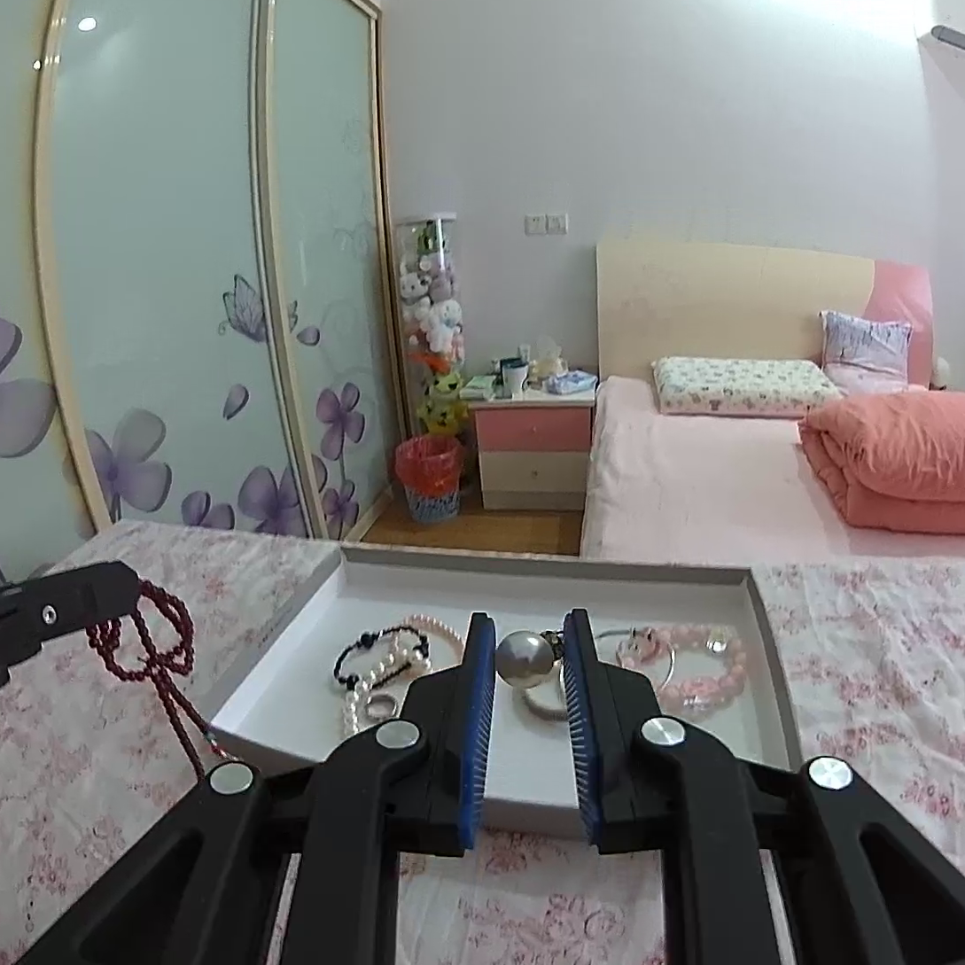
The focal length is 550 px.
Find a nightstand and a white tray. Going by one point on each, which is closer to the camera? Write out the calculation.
Nightstand: at (533, 441), depth ≈ 202.9 cm
White tray: at (272, 705), depth ≈ 30.7 cm
Depths: 30.7 < 202.9
Answer: white tray
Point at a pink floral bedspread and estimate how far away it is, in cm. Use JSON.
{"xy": [961, 734], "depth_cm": 23.2}
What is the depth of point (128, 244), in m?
0.87
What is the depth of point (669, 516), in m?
1.16
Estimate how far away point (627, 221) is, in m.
1.97
